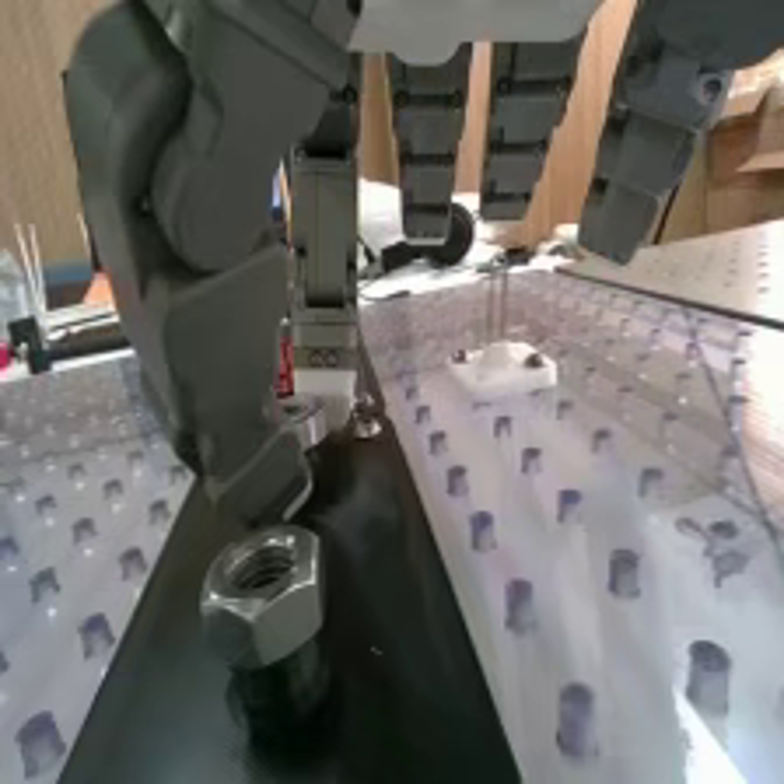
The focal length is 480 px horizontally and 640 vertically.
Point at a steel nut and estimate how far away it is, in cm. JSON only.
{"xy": [264, 593], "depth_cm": 7.3}
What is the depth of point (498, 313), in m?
0.315
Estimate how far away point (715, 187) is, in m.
2.779
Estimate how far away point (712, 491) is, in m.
0.122
